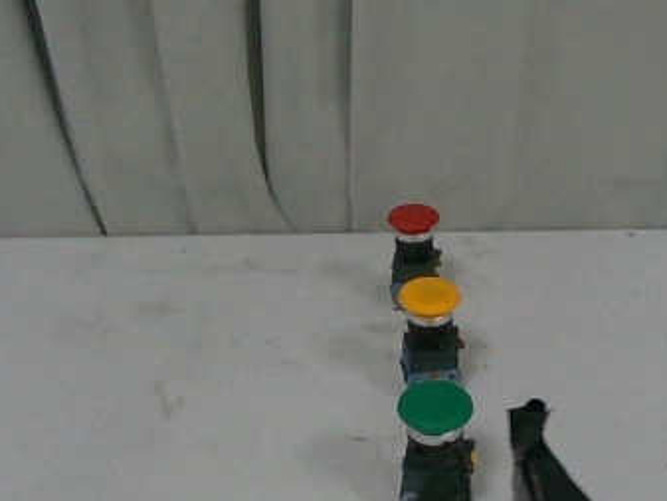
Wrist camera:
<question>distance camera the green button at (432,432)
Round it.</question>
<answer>Approximately 38 centimeters.</answer>
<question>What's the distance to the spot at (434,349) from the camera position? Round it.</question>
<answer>Approximately 49 centimeters.</answer>
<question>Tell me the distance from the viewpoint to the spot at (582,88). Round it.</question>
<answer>Approximately 62 centimeters.</answer>
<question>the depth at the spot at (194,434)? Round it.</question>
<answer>Approximately 50 centimeters.</answer>
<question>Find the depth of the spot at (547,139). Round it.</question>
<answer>Approximately 65 centimeters.</answer>
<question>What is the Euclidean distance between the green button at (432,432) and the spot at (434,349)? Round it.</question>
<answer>Approximately 12 centimeters.</answer>
